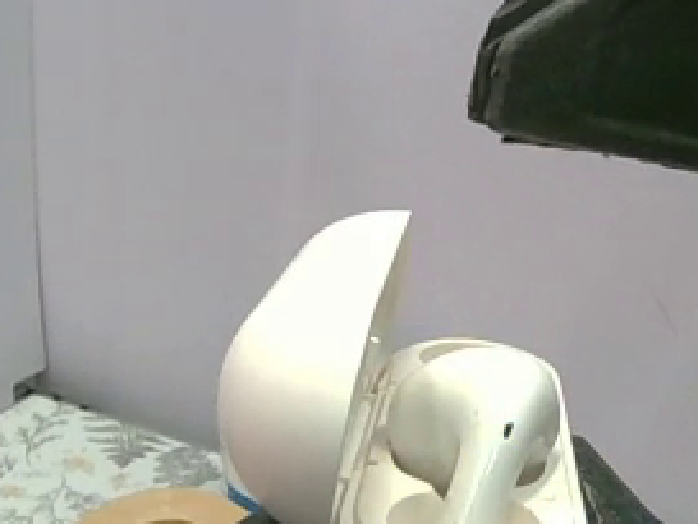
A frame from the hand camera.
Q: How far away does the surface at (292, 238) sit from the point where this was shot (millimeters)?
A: 808 millimeters.
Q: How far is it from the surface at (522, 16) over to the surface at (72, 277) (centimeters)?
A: 83.3 centimeters.
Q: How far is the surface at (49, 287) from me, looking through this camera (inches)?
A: 37.0 inches.
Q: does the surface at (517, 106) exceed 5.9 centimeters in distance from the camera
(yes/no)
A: Yes.
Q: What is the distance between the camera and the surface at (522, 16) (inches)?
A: 5.3 inches.
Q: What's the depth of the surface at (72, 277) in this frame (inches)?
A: 36.4 inches.
